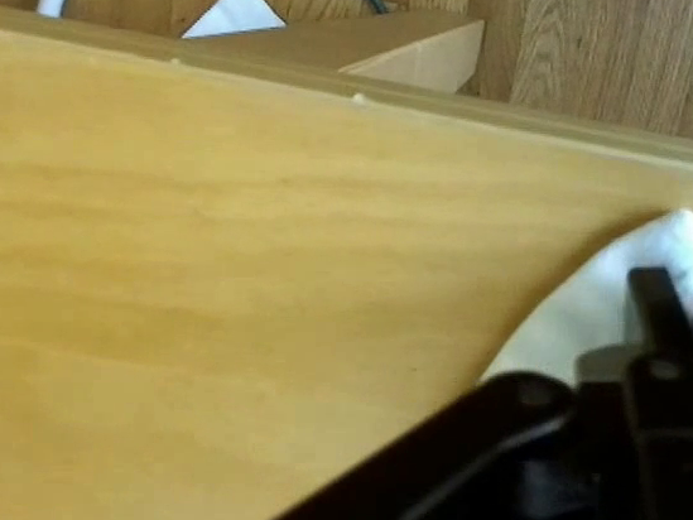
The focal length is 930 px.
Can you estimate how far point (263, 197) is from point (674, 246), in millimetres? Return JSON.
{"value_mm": 81}
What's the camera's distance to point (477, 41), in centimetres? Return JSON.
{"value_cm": 85.7}
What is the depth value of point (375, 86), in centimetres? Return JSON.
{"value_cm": 19.1}
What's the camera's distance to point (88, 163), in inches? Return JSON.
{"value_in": 7.6}
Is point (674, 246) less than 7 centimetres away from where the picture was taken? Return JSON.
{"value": false}
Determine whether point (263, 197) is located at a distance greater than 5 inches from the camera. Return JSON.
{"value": true}
